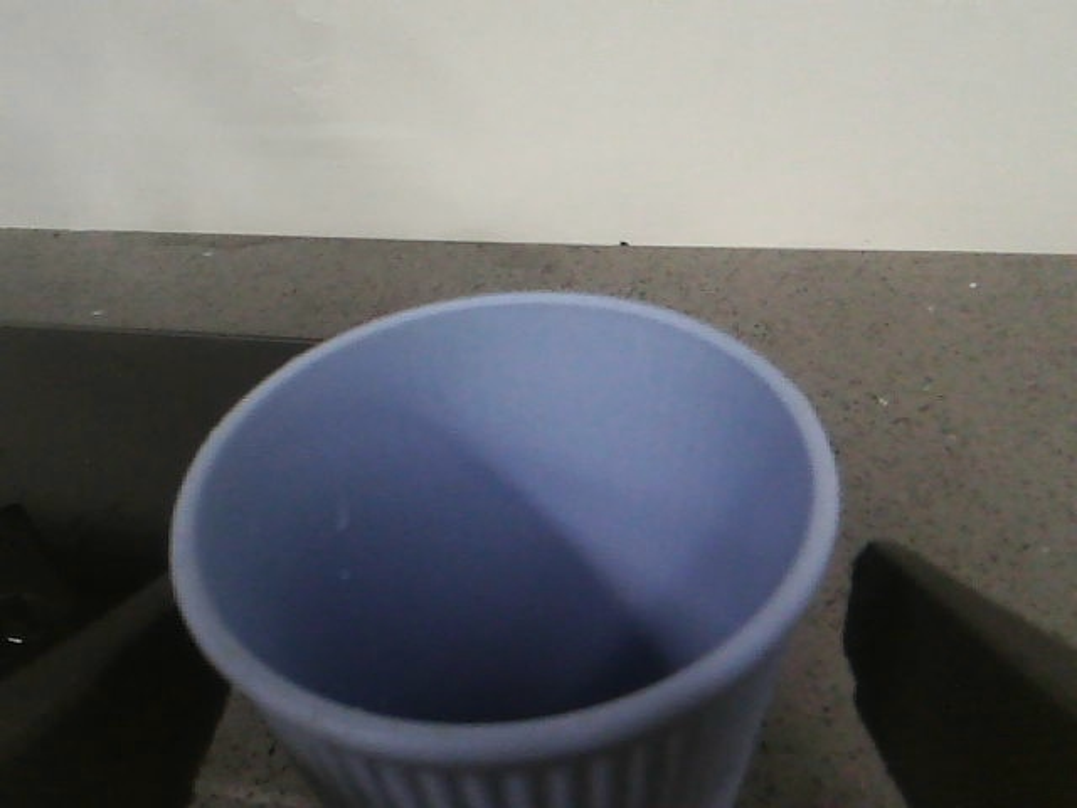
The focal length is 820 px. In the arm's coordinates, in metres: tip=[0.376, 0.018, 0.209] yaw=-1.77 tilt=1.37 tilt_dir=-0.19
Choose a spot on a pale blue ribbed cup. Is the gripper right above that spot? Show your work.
Pale blue ribbed cup: at (502, 546)
Spot straight below the gripper: below the picture
Offset right in the picture ≈ -0.009 m
Offset up in the picture ≈ 0.028 m
Picture right, in the arm's axes = (cos(yaw), sin(yaw)) = (cos(-1.77), sin(-1.77)) = (-0.198, -0.980)
Picture up, in the arm's axes = (-sin(yaw), cos(yaw)) = (0.980, -0.198)
Move = offset right × picture right + offset up × picture up = -0.009 × (-0.198, -0.980) + 0.028 × (0.980, -0.198) = (0.029, 0.003) m
New position = tip + move = (0.376, 0.018) + (0.029, 0.003) = (0.405, 0.021) m
Length of the move = √(0.029² + 0.003²) = 0.029 m
Lined up (within 0.02 m)? 0.029 ≥ 0.02, so no
